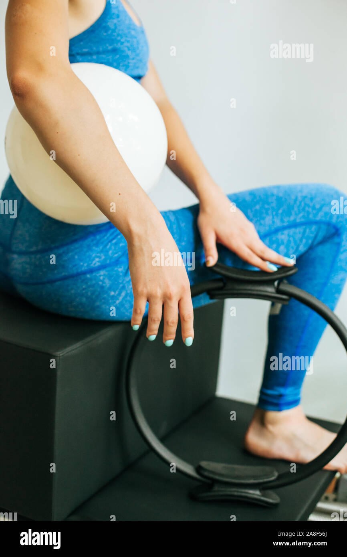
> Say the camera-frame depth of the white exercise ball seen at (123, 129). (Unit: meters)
1.13 m
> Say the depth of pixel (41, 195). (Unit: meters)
1.14 m
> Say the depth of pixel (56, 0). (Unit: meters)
1.06 m
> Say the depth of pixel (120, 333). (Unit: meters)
1.31 m
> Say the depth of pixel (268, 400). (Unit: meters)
1.45 m
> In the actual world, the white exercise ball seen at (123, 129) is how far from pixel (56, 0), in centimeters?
19 cm
